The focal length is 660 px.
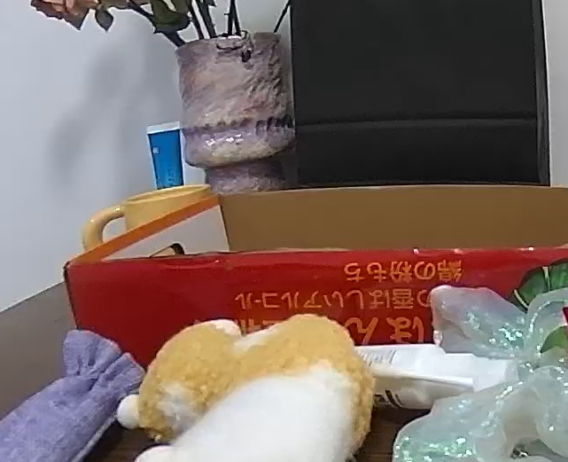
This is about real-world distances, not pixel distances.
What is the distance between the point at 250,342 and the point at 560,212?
1.122ft

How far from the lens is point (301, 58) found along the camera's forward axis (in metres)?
0.683

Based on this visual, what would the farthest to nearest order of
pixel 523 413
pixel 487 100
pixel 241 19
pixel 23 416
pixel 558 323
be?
pixel 241 19, pixel 487 100, pixel 23 416, pixel 558 323, pixel 523 413

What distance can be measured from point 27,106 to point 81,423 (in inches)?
34.28

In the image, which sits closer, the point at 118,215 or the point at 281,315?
the point at 281,315

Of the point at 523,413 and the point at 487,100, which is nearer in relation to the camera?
the point at 523,413

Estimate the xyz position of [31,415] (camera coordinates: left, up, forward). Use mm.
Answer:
(125, -82, 294)

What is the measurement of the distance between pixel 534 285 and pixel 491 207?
0.227 metres

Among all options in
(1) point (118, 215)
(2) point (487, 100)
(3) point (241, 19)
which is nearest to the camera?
(2) point (487, 100)

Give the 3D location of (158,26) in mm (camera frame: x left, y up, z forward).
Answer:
(149, 240, 730)

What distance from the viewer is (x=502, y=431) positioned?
0.198m

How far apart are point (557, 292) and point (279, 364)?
0.429ft

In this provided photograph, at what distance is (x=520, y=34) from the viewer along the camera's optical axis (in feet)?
1.875

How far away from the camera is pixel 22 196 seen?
3.508ft

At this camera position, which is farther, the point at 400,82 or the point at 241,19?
the point at 241,19

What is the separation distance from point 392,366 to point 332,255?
3.06 inches

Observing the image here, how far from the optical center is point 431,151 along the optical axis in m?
0.635

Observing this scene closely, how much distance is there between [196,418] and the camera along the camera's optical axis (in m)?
0.252

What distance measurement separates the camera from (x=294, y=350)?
0.791ft

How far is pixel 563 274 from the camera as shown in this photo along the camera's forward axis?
0.293m

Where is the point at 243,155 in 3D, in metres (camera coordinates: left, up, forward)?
(0.047, 0.085, 0.739)

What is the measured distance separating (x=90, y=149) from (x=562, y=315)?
85.5 cm

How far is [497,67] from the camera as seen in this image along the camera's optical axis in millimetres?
588
